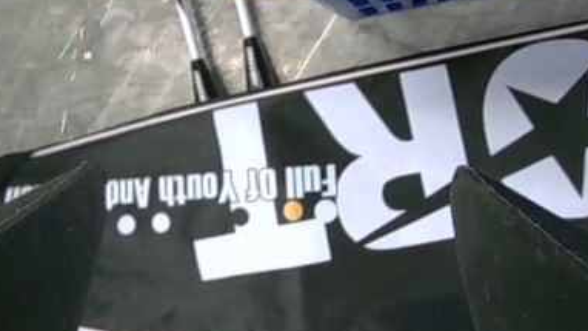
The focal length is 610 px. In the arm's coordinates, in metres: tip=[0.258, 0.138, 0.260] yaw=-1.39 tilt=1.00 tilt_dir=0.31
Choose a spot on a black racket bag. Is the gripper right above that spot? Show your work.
Black racket bag: at (531, 153)
Where the gripper would land: (364, 174)
Offset right in the image ~ 0.096 m
Offset up in the image ~ 0.012 m
Image right, in the arm's axes = (cos(yaw), sin(yaw)) = (cos(-1.39), sin(-1.39)) = (0.180, -0.984)
Image up, in the arm's axes = (-sin(yaw), cos(yaw)) = (0.984, 0.180)
Move = offset right * image right + offset up * image up = 0.096 * (0.180, -0.984) + 0.012 * (0.984, 0.180) = (0.029, -0.092) m
Goal = tip + move = (0.258, 0.138) + (0.029, -0.092) = (0.287, 0.046) m
Distance to move = sqrt(0.029**2 + (-0.092)**2) = 0.096 m
Lined up (within 0.02 m)? 0.096 >= 0.02, so no
